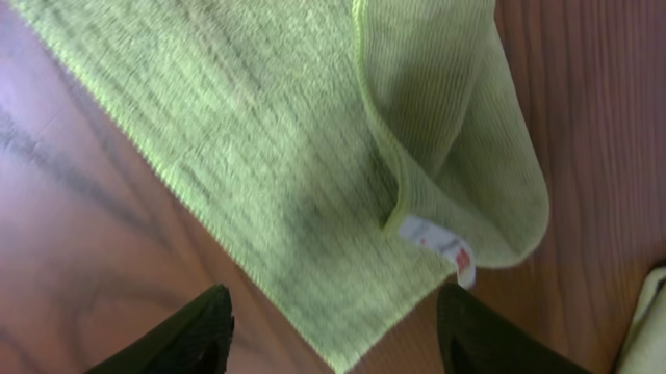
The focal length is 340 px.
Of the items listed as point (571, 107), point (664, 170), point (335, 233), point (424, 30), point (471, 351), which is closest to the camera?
point (471, 351)

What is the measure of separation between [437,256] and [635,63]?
17.9cm

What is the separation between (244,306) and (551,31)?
0.23 m

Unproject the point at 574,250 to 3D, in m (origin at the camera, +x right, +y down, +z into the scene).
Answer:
(0.184, 0.049, 0.252)

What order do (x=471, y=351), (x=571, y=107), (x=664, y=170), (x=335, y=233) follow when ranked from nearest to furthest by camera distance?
(x=471, y=351) → (x=335, y=233) → (x=571, y=107) → (x=664, y=170)

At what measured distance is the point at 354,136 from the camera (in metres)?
0.17

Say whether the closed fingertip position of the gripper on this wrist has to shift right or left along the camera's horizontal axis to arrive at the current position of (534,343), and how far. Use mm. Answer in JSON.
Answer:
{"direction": "right", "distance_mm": 38}

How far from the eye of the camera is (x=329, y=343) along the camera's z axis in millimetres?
198

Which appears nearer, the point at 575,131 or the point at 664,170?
the point at 575,131

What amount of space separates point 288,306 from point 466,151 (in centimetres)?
12.8

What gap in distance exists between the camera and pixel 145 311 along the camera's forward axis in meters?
0.16

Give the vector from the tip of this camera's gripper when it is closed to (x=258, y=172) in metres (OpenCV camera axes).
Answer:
(-0.032, -0.040, 0.059)

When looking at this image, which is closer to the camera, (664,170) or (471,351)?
(471,351)

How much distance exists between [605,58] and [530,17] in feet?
0.23

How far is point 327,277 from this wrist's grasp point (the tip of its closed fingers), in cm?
9.1

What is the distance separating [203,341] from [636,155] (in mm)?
308

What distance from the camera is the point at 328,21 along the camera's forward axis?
0.14 metres

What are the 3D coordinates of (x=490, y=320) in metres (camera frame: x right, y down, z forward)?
(0.034, 0.029, 0.071)

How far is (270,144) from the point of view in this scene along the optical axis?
0.498 ft

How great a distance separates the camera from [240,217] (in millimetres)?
157

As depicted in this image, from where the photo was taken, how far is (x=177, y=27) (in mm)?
127

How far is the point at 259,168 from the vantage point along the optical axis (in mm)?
153

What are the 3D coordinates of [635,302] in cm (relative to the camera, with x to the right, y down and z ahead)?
(27.7, 10.7, 30.4)

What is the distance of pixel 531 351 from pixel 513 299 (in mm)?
217

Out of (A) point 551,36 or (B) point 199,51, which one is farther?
(A) point 551,36

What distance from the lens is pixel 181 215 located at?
15.0 cm

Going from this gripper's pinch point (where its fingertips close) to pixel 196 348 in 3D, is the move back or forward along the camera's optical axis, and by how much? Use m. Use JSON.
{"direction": "back", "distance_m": 0.023}
